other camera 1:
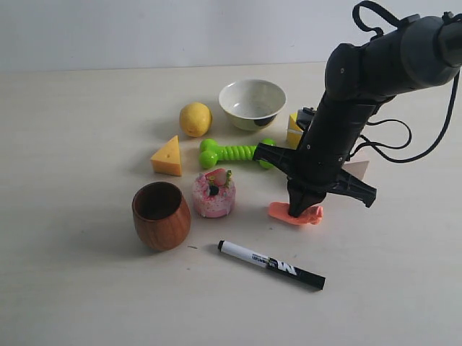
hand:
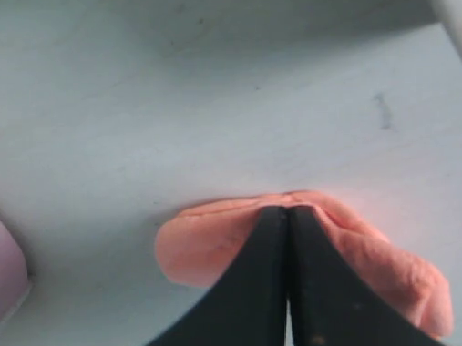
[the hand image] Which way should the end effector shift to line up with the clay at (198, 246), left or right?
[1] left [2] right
1
